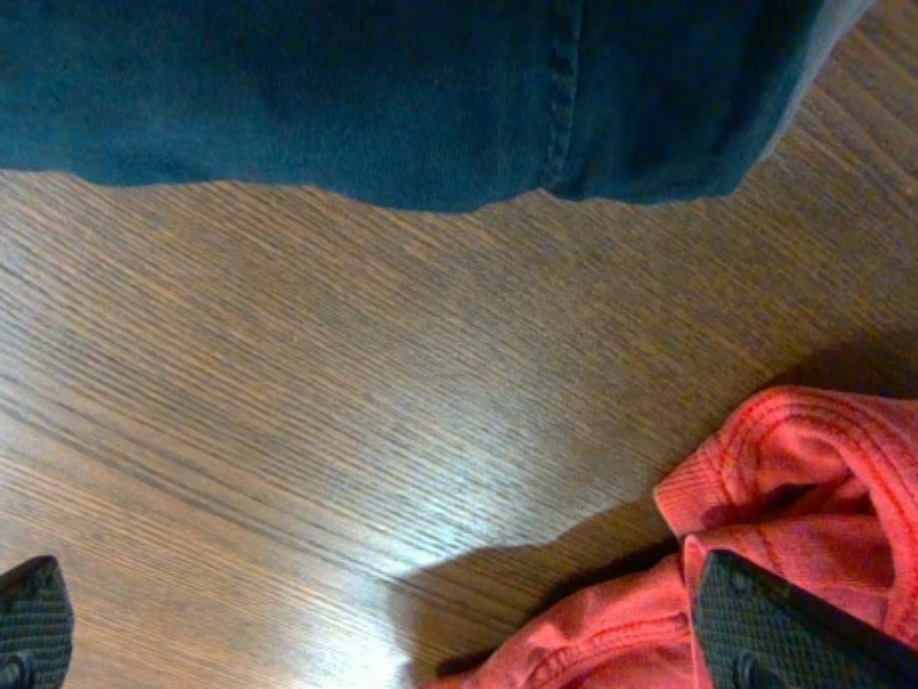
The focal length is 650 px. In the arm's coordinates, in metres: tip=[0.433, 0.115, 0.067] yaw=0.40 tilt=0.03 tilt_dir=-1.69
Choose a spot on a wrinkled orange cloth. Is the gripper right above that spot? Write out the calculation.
Wrinkled orange cloth: pixel (857, 488)
Spot straight below the gripper: (389, 353)
Gap right in the image ≈ 0.116 m
Gap up in the image ≈ -0.027 m
Image right, in the arm's axes = (cos(yaw), sin(yaw)) = (cos(0.40), sin(0.40)) = (0.921, 0.389)
Image up, in the arm's axes = (-sin(yaw), cos(yaw)) = (-0.389, 0.921)
Move = gap right * image right + gap up * image up = 0.116 * (0.921, 0.389) + (-0.027) * (-0.389, 0.921) = (0.117, 0.020) m
Goal = tip + move = (0.433, 0.115) + (0.117, 0.020) = (0.550, 0.135) m
Length of the move = sqrt(0.117^2 + 0.020^2) = 0.119 m
Lined up (within 0.02 m)? 0.119 >= 0.02, so no
